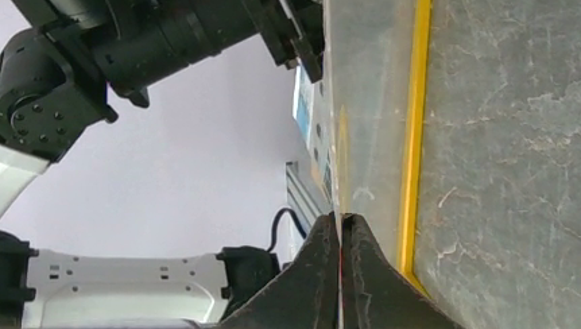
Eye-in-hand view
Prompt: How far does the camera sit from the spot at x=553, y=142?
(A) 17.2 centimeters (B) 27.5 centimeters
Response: B

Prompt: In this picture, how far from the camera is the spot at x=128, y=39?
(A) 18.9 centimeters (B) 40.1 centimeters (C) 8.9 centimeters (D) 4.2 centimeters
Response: B

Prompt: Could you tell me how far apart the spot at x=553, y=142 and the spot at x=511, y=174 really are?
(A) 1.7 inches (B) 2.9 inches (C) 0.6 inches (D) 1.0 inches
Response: A

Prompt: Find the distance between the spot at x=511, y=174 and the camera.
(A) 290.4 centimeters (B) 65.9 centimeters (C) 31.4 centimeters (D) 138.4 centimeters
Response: C

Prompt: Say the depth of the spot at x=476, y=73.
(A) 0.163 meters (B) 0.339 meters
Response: B

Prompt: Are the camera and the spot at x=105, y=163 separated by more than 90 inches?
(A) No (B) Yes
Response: A

